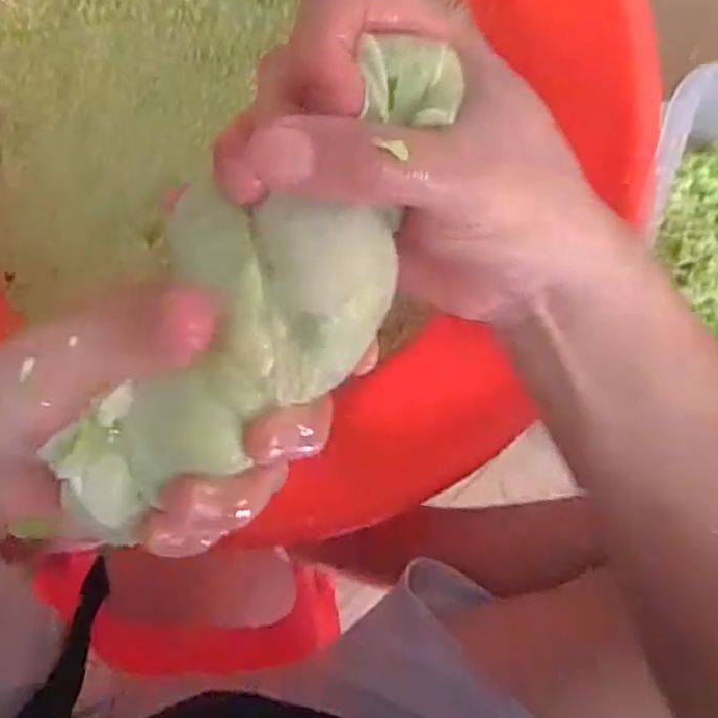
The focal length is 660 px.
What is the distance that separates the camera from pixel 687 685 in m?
0.304

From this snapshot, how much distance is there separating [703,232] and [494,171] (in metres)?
0.553

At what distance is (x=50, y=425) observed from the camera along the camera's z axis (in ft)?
0.656

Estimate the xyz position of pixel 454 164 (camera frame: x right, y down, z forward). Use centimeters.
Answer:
(2.5, -5.3, 17.1)

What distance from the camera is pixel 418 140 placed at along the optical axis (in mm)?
163

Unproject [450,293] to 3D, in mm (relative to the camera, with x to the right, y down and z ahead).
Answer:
(31, -25, 233)

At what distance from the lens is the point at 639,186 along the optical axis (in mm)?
541

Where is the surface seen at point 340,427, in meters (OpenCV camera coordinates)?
(-0.022, 0.058, 0.677)

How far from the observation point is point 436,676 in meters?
0.443

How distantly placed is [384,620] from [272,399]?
319 mm

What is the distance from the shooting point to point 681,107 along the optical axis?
52.0cm

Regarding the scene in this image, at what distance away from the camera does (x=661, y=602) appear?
0.992 ft

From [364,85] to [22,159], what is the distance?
548 mm

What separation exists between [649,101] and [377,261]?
439 mm

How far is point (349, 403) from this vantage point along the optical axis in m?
0.672

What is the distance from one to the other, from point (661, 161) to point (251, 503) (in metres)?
0.463

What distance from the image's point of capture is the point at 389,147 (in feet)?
0.525

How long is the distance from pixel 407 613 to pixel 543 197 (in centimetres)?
35.4
